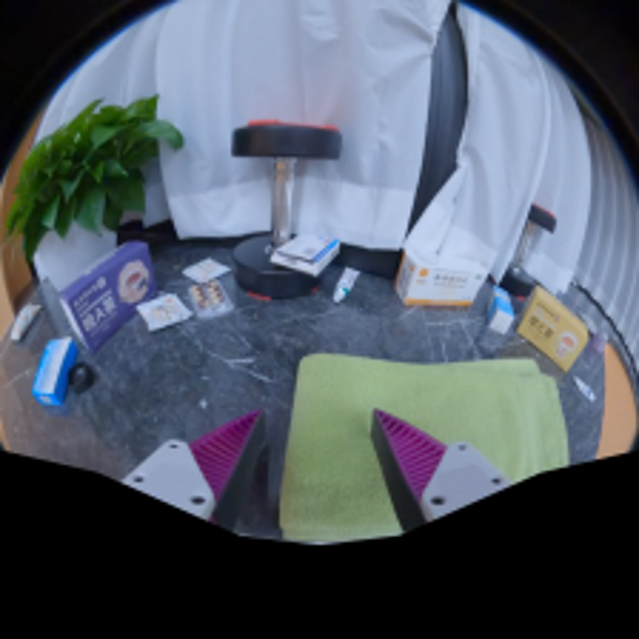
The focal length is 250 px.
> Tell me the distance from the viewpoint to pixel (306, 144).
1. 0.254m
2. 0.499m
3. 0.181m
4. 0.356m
1
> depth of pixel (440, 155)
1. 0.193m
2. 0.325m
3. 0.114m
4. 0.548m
2
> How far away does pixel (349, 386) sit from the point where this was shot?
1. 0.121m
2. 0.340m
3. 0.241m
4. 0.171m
3
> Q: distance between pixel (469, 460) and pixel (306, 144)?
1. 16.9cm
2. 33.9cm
2
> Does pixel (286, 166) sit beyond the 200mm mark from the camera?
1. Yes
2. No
1
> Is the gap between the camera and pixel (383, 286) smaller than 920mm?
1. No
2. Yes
2
